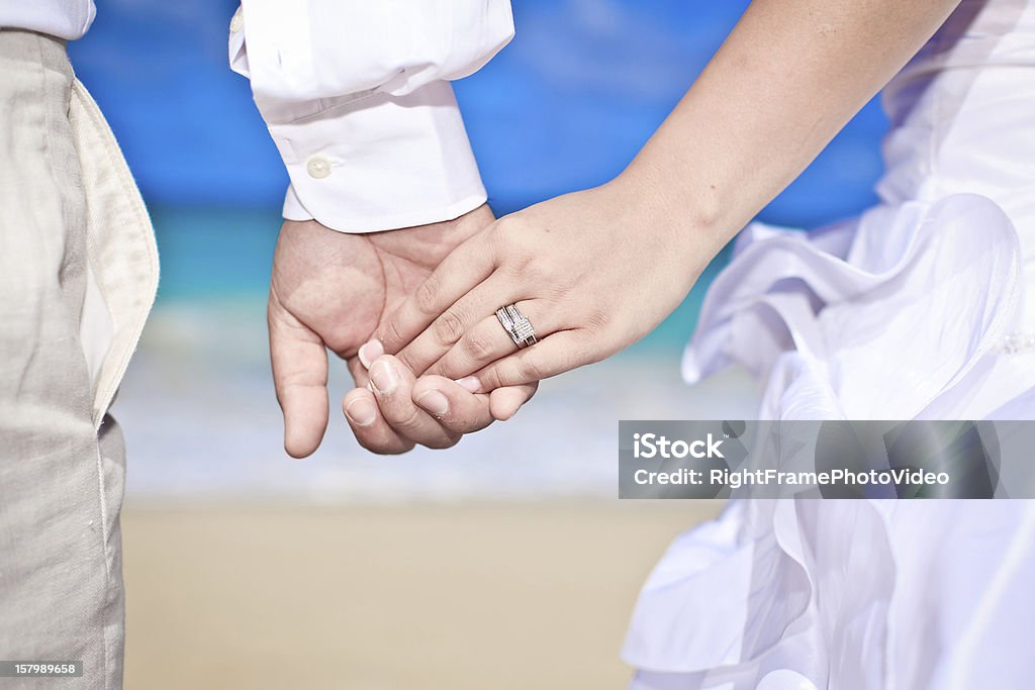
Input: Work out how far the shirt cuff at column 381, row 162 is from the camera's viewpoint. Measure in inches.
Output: About 28.5 inches
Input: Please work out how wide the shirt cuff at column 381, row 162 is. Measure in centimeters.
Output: About 9.5 centimeters
